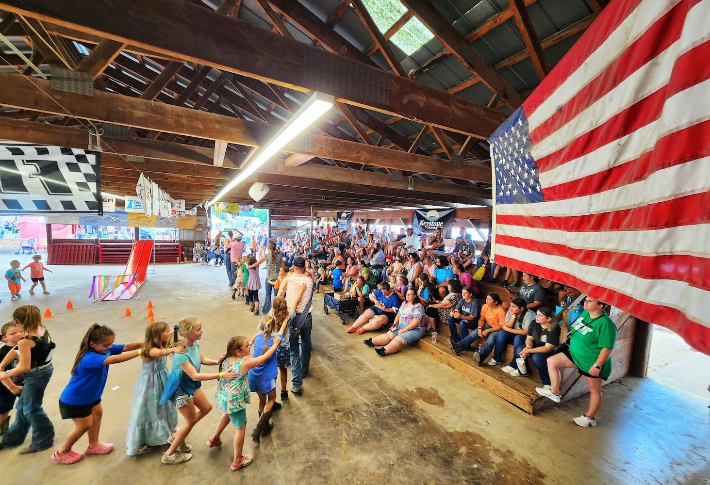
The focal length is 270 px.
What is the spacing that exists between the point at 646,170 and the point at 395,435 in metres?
3.47

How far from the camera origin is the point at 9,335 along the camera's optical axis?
107 inches

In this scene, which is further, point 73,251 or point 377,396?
point 73,251

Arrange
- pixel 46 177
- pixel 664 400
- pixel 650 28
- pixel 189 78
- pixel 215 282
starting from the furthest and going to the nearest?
1. pixel 215 282
2. pixel 189 78
3. pixel 664 400
4. pixel 46 177
5. pixel 650 28

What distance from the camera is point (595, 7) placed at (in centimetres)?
290

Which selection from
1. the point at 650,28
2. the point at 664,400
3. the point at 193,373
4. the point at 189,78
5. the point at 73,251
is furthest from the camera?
the point at 73,251

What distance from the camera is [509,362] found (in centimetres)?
480

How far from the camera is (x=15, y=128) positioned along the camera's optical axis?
411 cm

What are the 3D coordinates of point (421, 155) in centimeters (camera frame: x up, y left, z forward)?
(177, -137, 557)

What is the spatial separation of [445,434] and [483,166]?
19.3ft

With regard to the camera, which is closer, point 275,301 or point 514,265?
point 514,265

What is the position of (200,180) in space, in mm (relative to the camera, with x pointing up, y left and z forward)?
(2020, 5055, 8906)

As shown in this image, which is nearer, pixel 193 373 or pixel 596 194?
pixel 596 194

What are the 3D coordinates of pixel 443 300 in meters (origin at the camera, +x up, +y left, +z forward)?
(-1.25, -1.91, 5.86)

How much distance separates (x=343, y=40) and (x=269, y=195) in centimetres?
851

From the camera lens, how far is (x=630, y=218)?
1.37 m

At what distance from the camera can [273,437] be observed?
10.6 feet

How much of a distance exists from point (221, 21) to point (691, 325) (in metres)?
3.31

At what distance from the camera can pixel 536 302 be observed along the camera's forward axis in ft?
15.6

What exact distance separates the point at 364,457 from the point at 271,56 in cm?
408

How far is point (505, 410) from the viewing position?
12.8 ft

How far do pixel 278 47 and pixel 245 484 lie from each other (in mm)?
4043

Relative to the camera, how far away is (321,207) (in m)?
18.0
